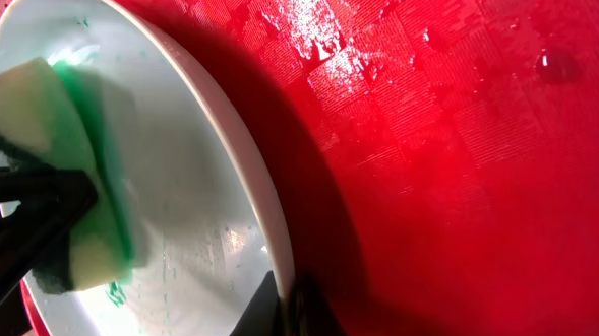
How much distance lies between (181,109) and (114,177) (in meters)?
0.052

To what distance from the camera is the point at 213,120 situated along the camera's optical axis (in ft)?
0.275

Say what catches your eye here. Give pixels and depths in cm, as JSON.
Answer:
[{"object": "red tray floor", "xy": [455, 166], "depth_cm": 6.8}, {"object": "sponge", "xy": [65, 121], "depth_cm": 12.2}]

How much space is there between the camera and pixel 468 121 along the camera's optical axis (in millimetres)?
65

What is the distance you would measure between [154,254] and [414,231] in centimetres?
10.1

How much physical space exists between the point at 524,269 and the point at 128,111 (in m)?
0.124

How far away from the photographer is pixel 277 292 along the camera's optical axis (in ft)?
0.255

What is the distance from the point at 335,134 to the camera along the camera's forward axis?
3.18 inches

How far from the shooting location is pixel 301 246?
0.094 m

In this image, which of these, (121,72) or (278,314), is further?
(121,72)

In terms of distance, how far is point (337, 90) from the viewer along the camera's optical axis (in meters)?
0.078

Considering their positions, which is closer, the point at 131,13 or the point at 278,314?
the point at 278,314

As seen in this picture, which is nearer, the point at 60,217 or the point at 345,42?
the point at 345,42

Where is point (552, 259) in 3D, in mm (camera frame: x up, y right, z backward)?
(-17, 48, -63)

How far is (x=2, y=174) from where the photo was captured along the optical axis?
0.109m

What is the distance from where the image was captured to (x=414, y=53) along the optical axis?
0.068m

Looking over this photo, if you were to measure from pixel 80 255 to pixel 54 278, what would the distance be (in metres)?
0.015

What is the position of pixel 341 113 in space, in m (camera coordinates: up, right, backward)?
(0.013, 0.010, -0.079)
